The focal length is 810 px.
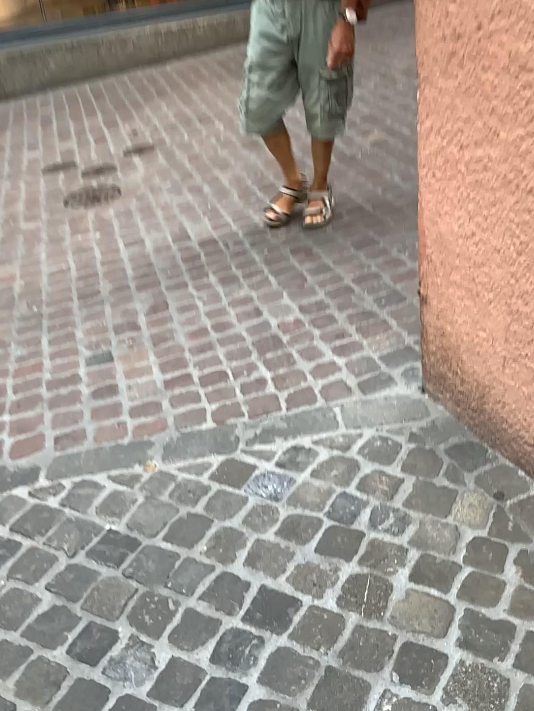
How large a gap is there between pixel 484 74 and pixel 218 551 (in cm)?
115

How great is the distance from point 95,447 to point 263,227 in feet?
5.20

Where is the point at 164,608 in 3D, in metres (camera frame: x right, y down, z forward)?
(-0.22, 0.53, 1.72)

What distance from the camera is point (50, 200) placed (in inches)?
182

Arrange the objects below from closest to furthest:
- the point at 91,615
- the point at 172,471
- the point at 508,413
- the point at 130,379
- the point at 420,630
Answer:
the point at 420,630 → the point at 91,615 → the point at 508,413 → the point at 172,471 → the point at 130,379

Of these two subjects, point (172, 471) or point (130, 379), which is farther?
point (130, 379)

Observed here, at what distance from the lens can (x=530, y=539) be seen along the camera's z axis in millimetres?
1718

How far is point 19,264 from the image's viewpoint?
3.71 metres

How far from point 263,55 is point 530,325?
70.8 inches

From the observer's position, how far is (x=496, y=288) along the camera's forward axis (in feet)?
5.73

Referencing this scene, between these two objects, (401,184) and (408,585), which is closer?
(408,585)

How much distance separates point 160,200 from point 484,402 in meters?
2.65

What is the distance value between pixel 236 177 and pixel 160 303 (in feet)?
4.80

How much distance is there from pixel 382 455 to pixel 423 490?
163 mm

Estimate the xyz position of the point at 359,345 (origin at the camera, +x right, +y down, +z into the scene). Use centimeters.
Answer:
(28, -3, 248)

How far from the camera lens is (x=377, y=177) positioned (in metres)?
3.79

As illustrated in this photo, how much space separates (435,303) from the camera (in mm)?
1967

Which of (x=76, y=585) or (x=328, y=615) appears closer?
(x=328, y=615)

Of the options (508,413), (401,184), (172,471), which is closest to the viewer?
(508,413)

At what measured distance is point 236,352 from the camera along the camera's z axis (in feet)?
8.49

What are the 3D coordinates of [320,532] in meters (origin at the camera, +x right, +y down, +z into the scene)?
(0.12, 0.40, 1.83)

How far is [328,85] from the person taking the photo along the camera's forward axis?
3014 mm

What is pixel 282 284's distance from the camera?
2.98m
